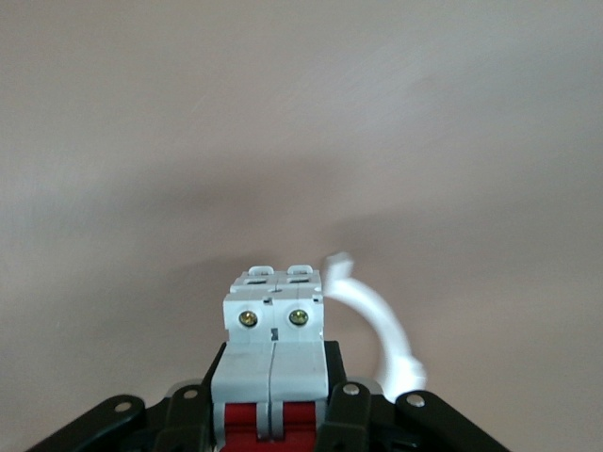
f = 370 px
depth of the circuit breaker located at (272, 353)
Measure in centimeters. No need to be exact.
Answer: 12 cm
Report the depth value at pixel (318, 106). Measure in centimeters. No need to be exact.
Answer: 21 cm
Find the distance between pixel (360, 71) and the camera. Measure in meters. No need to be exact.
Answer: 0.21 m
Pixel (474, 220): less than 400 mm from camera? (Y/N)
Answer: Y
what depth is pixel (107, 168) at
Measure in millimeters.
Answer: 218 mm
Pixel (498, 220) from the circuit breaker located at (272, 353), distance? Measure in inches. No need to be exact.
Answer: 7 in
